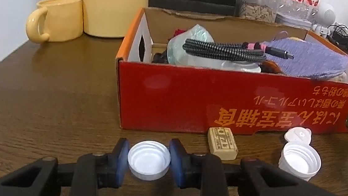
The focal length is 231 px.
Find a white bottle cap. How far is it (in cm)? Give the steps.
Position in the image: (149, 158)
Opposite edges: (149, 140), (149, 181)
Size in the image = 181 - 140 = 41 px
Real size ≈ 2.5 cm
Distance = focal length * real size / size in the image = 231 * 2.5 / 41 = 14.1 cm
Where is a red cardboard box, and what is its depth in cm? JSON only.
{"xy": [182, 103], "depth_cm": 19.4}
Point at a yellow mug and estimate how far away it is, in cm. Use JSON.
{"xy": [58, 19], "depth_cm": 40.5}
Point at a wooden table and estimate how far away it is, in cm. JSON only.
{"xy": [28, 115], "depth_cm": 22.7}
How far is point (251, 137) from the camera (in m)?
0.210
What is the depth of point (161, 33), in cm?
39.5
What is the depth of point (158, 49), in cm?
39.6
